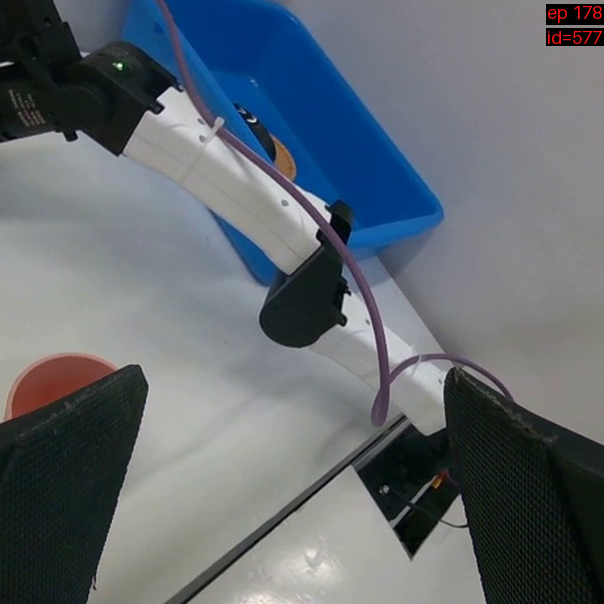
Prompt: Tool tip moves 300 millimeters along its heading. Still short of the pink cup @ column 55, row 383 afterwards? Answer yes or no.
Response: no

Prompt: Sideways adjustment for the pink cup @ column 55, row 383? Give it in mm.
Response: left by 183 millimeters

